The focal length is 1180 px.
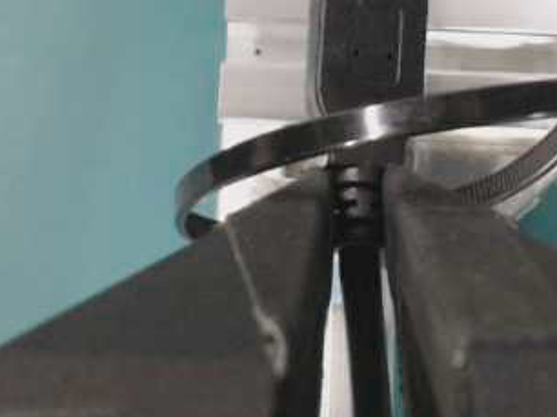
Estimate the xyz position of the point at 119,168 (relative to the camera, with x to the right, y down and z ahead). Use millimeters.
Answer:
(-29, -7, 218)

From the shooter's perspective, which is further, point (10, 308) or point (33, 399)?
point (10, 308)

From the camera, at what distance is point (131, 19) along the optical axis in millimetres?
226

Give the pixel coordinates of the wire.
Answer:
(366, 37)

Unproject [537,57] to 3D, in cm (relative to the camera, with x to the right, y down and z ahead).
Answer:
(4.3, -2.5, 19.3)

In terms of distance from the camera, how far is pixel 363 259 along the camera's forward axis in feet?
0.519

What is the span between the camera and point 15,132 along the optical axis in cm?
22.0

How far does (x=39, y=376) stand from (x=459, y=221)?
0.055 m

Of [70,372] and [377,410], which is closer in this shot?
[70,372]

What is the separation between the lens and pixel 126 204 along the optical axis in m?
0.216

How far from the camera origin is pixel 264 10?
0.195 metres

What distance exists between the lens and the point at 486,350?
0.273ft

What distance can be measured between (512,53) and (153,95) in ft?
0.225

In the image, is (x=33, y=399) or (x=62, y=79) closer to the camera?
(x=33, y=399)

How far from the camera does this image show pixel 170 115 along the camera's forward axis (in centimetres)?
22.1

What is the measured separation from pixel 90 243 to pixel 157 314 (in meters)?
0.126

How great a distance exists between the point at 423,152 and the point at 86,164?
0.214 feet

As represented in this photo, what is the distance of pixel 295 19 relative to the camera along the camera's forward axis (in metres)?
0.195
